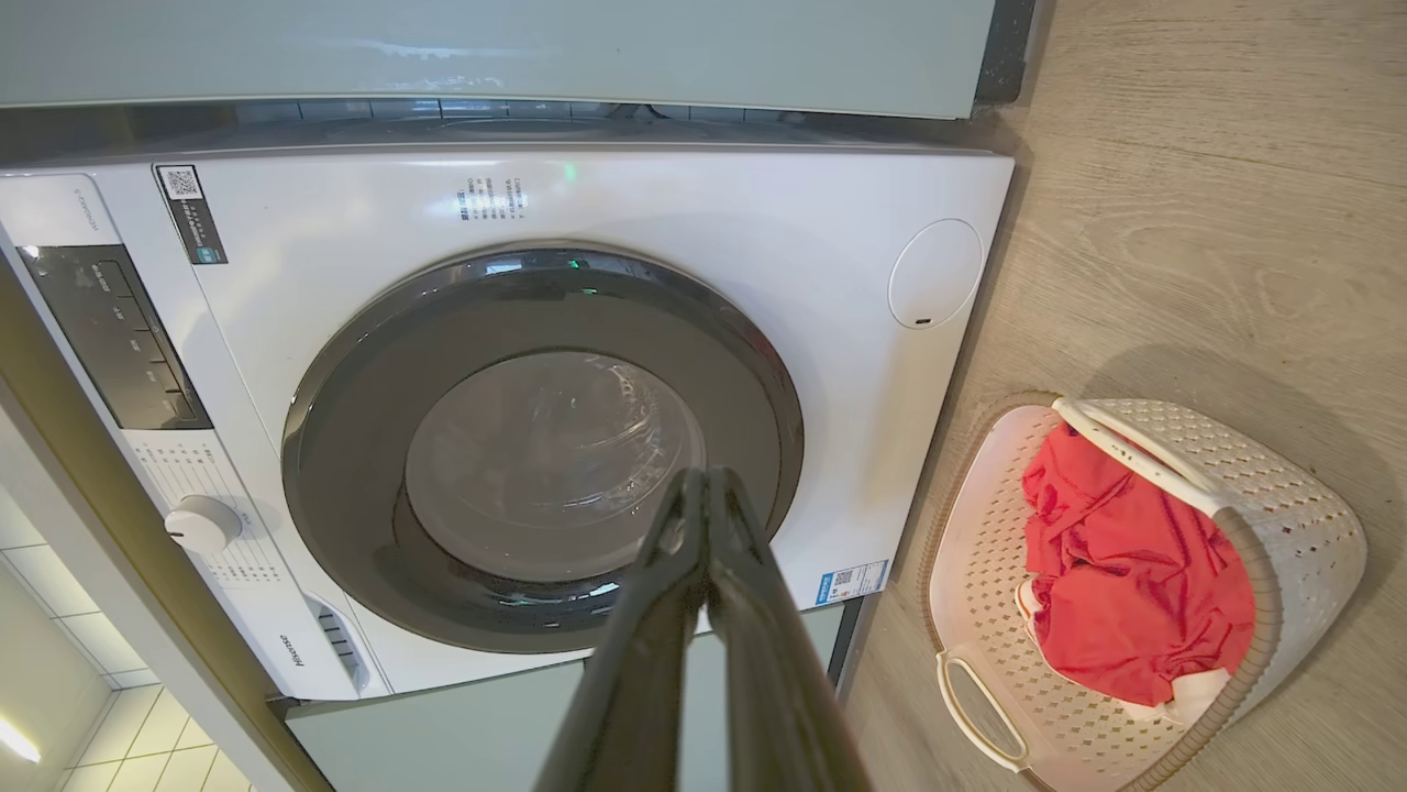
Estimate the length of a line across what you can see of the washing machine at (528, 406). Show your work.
True size ~ 81.6 cm
Edge pixels: (101, 416), (942, 398)
Size in pixels = sqrt((942 - 101)**2 + (416 - 398)**2) = 841 px
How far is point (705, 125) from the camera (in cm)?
46.7
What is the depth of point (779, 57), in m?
0.439
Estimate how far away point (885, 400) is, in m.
0.624
